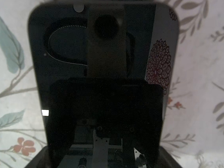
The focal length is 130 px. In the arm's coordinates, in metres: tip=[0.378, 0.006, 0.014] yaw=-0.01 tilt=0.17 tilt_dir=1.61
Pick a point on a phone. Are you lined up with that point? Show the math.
Phone: at (100, 61)
Spot straight below the gripper: (102, 153)
Gap right in the image ~ -0.001 m
Gap up in the image ~ 0.063 m
Image right, in the arm's axes = (cos(yaw), sin(yaw)) = (cos(-0.01), sin(-0.01)) = (1.000, -0.010)
Image up, in the arm's axes = (-sin(yaw), cos(yaw)) = (0.010, 1.000)
Move = gap right * image right + gap up * image up = -0.001 * (1.000, -0.010) + 0.063 * (0.010, 1.000) = (0.000, 0.063) m
New position = tip + move = (0.378, 0.006) + (0.000, 0.063) = (0.378, 0.069) m
Distance to move = sqrt(0.000**2 + 0.063**2) = 0.063 m
Lined up (within 0.02 m)? 0.063 >= 0.02, so no
